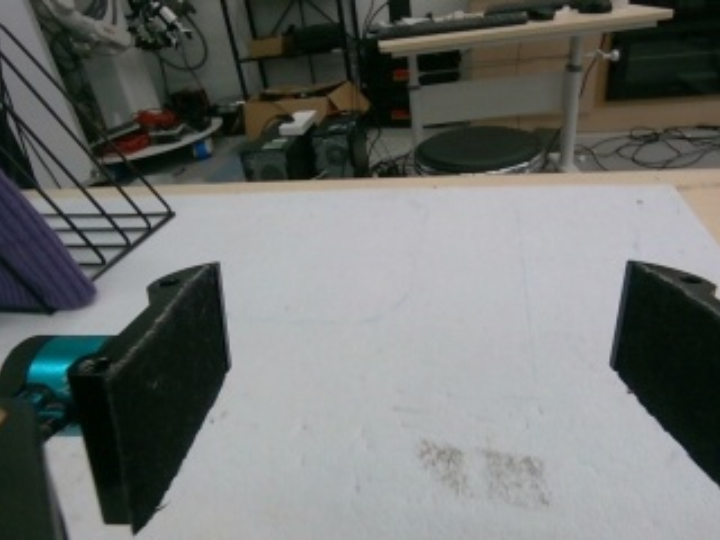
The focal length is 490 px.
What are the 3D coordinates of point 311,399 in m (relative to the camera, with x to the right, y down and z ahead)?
(-0.024, 0.065, 0.245)

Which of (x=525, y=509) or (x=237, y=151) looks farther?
(x=237, y=151)

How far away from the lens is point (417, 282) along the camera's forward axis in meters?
0.322

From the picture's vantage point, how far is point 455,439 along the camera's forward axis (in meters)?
0.213

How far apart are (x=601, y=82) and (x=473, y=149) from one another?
5.176 ft

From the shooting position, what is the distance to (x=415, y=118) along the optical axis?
189.3 cm

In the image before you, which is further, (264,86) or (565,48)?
(264,86)

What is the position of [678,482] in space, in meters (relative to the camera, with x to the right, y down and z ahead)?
(0.121, 0.081, 0.182)

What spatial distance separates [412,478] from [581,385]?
0.093 m

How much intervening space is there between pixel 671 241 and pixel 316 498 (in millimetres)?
283

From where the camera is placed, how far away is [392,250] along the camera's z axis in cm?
36.1

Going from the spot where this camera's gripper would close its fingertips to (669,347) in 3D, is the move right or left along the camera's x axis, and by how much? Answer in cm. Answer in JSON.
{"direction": "right", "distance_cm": 4.5}

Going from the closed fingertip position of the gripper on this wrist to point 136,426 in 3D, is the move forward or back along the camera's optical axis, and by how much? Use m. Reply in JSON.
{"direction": "back", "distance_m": 0.042}

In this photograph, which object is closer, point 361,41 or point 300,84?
point 361,41

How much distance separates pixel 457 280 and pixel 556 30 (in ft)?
4.304

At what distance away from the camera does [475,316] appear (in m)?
0.284

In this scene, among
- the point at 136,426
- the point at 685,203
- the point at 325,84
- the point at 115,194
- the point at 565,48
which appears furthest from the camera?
the point at 325,84

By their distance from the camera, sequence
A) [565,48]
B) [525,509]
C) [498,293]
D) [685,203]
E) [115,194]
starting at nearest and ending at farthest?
[525,509] < [498,293] < [685,203] < [115,194] < [565,48]

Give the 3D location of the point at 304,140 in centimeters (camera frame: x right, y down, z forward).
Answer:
(-19.9, -46.9, 177.8)

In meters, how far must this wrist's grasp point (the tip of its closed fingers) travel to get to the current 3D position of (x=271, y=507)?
0.132

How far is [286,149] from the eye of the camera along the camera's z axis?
5.446ft

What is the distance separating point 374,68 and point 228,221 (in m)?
2.642

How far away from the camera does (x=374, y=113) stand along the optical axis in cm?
296.9

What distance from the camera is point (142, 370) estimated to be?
0.072 m

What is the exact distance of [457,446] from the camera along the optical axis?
0.688 ft

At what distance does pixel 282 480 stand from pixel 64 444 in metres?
0.115

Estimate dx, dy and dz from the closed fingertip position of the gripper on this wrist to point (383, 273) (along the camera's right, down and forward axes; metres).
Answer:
(0.005, -0.004, 0.224)
